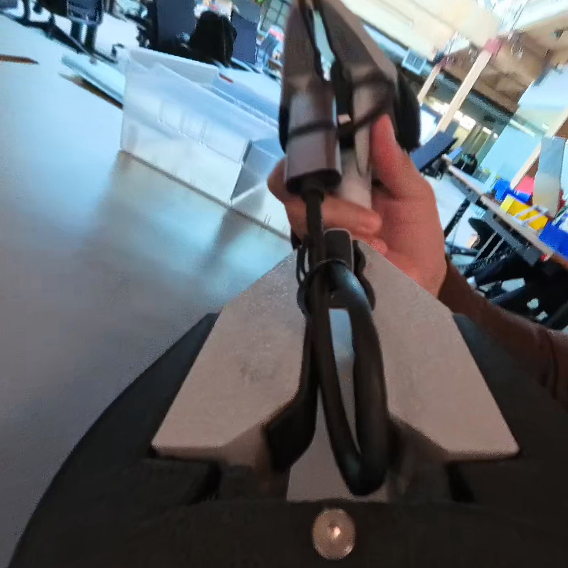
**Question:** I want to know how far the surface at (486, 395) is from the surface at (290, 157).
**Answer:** 9.6 centimetres

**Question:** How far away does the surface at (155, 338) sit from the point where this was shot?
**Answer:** 23.1 centimetres

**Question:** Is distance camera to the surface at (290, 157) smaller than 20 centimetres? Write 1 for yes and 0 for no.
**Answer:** 1

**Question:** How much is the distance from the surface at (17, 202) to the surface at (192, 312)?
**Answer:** 14.6 centimetres

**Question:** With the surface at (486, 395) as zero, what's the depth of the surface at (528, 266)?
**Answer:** 219.6 centimetres

